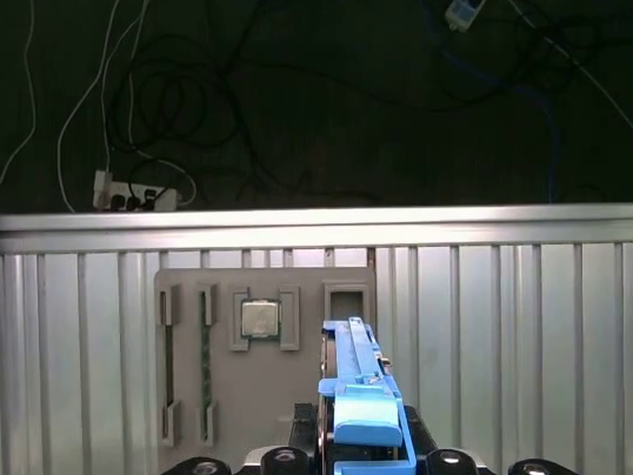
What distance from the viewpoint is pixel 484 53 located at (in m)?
1.28

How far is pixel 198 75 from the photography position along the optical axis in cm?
129.6

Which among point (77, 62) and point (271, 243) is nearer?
point (271, 243)

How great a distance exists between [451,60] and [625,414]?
1078 mm

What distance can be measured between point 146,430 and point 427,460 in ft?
1.35

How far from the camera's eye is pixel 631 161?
128.1 cm

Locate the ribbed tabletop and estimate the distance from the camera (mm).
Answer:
(539, 334), 442 mm

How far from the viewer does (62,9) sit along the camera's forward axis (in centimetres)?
131.4

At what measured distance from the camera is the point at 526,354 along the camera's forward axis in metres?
0.44

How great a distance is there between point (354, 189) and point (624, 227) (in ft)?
2.88

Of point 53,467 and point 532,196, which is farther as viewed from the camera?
point 532,196

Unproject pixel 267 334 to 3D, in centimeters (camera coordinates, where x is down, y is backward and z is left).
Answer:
(8.9, -42.7, 4.5)

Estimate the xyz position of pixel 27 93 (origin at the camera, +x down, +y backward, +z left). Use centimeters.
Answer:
(-40.3, -131.5, 80.8)

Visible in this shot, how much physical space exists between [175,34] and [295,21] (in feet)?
1.10

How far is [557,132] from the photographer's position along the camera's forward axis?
1.28 meters

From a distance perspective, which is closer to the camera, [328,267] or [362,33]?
[328,267]

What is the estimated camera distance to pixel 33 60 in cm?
131.6

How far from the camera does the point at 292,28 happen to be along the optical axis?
4.229ft

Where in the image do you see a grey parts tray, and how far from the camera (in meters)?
(246, 394), 0.437 meters
